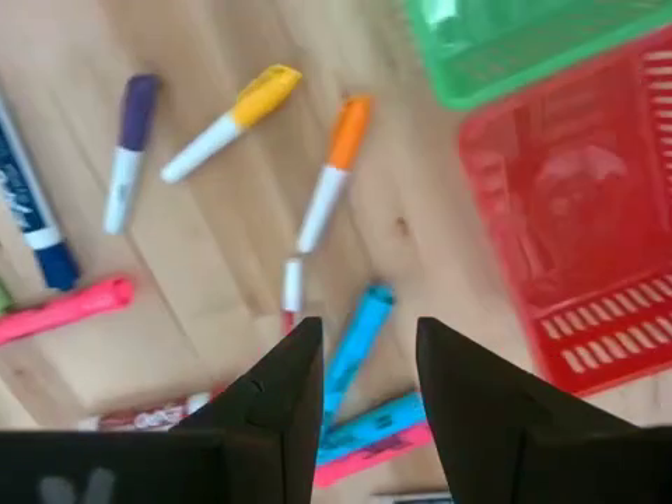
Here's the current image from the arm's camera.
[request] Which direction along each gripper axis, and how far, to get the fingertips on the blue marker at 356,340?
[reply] 0.7 cm right / 8.4 cm down / 13.3 cm forward.
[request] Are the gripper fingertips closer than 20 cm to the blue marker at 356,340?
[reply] Yes.
